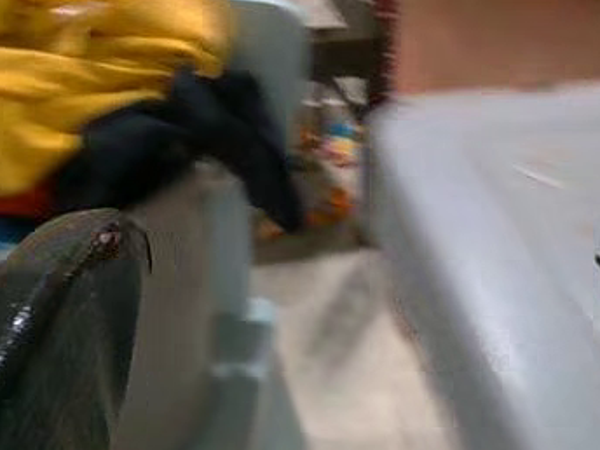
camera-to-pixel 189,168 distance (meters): 0.51
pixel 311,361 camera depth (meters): 1.17
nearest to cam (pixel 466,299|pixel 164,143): pixel 466,299
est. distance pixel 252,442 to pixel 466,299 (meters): 0.57
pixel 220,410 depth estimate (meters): 0.74
